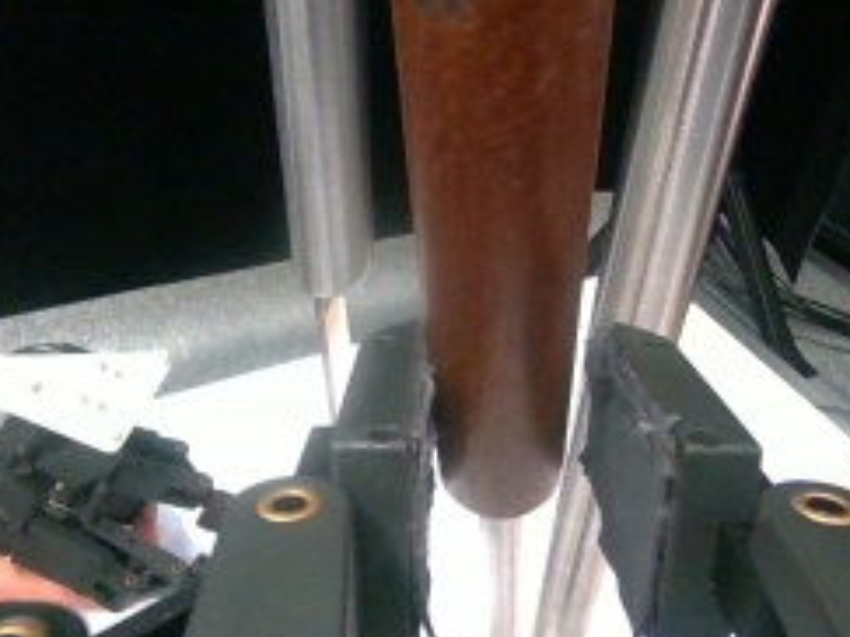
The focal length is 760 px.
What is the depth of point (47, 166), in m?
1.152
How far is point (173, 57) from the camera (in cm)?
113.8
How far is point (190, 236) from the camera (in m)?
1.339
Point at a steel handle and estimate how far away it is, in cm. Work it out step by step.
Position in the image: (313, 110)
Edge pixels: (278, 118), (362, 110)
Apparent size = sqrt((362 - 278)^2 + (118 - 110)^2) = 84 px
Actual size: about 1.5 cm
Distance from the camera = focal length * actual size / apparent size = 760 * 1.5 / 84 = 13.6 cm
